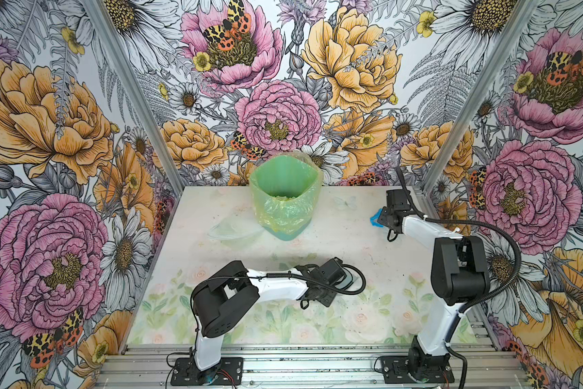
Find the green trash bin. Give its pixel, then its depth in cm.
(286, 188), 107.2 cm
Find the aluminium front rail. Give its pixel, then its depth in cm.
(272, 369), 76.4 cm
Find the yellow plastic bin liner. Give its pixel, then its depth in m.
(286, 188), 1.073 m
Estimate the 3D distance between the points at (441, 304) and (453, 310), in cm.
2.3
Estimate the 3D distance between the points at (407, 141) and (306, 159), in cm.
46.6
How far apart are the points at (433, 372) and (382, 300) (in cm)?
24.8
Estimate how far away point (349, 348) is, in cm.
82.3
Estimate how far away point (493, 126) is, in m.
0.866
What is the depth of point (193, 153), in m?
1.111
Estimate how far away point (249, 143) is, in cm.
107.9
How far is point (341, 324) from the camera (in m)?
0.845
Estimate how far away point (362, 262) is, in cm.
98.9
